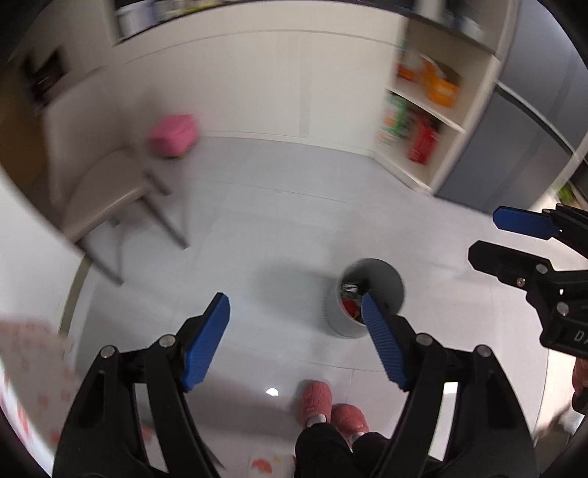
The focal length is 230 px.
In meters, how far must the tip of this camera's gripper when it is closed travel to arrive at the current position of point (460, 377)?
0.099

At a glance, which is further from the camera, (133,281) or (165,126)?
(165,126)

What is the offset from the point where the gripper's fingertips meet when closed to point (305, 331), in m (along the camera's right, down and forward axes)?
(0.041, 0.315, 0.674)

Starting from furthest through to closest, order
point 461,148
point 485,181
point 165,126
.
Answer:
point 165,126
point 485,181
point 461,148

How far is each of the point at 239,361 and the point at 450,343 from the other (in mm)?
893

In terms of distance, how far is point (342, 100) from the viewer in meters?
1.024

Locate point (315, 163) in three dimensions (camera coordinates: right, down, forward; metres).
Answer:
(0.116, -0.431, 1.250)

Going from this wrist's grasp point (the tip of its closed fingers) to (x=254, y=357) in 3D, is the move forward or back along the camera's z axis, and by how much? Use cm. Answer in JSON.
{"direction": "forward", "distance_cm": 62.4}

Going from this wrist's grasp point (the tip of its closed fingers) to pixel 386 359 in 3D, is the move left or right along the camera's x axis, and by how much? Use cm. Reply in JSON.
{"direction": "right", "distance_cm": 3.9}

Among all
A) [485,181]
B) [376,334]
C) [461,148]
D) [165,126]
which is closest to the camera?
[376,334]

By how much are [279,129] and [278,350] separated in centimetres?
120.7

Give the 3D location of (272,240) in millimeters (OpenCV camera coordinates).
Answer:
(-100, 7, 1002)

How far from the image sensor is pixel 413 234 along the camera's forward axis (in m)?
1.013

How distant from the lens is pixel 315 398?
2.099ft

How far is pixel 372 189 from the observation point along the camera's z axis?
115.3cm

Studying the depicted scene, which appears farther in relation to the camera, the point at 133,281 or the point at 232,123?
the point at 232,123

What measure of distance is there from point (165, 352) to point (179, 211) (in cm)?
119.3

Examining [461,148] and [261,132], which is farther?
[261,132]

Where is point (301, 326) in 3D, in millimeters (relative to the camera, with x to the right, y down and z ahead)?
(25, 335, 814)

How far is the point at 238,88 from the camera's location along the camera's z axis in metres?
1.059

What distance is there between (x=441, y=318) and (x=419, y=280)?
0.694 ft

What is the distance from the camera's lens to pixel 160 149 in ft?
4.037

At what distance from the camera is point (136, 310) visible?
82.8 cm

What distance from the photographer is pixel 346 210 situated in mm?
1084

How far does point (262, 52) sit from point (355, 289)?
47.38 inches

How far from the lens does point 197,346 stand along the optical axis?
2.95 inches

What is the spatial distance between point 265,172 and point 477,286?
131.6cm
